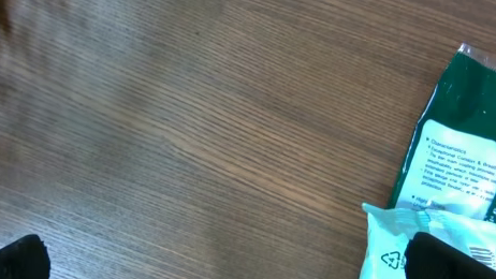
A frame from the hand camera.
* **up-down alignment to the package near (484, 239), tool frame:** 0.061 meters down
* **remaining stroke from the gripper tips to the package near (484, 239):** 0.070 meters
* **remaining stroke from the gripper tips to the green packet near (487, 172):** 0.098 meters
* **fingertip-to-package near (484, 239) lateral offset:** 0.137 meters to the right
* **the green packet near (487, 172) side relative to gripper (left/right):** Right
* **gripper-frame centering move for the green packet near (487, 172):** 0.149 meters to the right; 0.036 meters down
